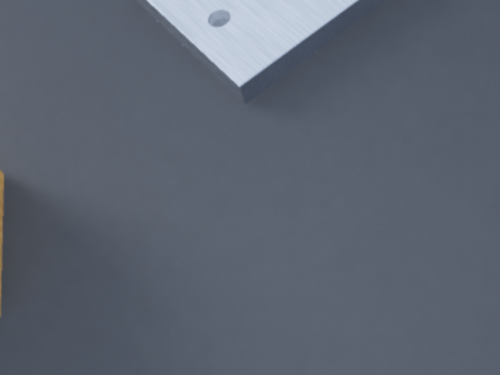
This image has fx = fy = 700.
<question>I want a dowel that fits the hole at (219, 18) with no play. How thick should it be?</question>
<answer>~12 millimetres.</answer>
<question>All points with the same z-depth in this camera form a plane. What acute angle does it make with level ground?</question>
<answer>~32 degrees.</answer>
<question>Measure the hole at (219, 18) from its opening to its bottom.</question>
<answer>~6 millimetres.</answer>
